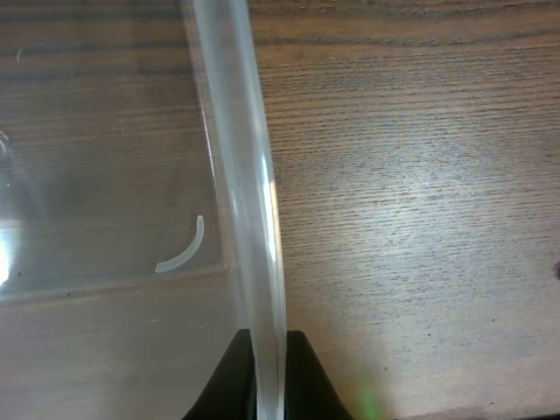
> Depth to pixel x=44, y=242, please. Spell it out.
Seventeen centimetres
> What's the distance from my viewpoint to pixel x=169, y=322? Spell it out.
Twenty-one centimetres
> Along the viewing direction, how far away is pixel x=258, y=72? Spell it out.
Fifteen centimetres
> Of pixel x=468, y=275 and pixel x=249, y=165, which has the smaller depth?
Pixel x=249, y=165
